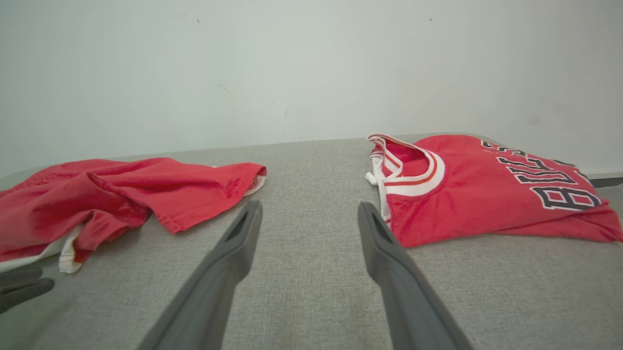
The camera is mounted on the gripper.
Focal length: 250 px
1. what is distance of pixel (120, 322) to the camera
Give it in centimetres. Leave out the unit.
18.0
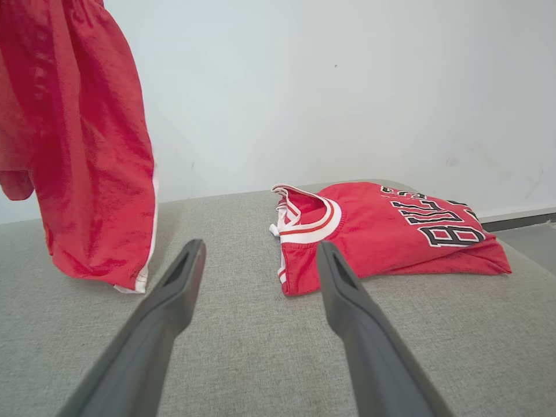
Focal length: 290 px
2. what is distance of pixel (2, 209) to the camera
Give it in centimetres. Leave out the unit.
69.4
